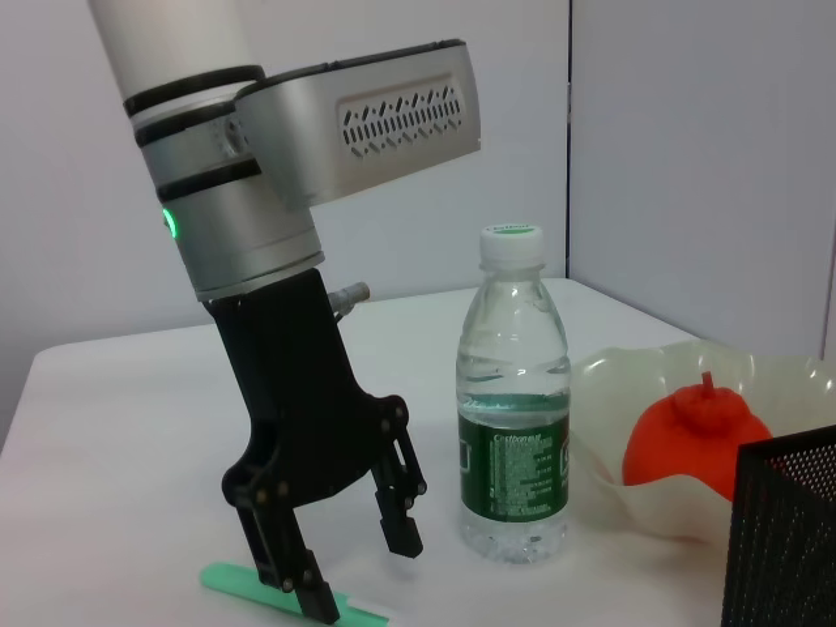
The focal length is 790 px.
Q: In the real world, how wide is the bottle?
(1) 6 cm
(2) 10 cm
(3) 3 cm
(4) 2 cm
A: 1
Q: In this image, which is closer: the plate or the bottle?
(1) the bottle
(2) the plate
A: 1
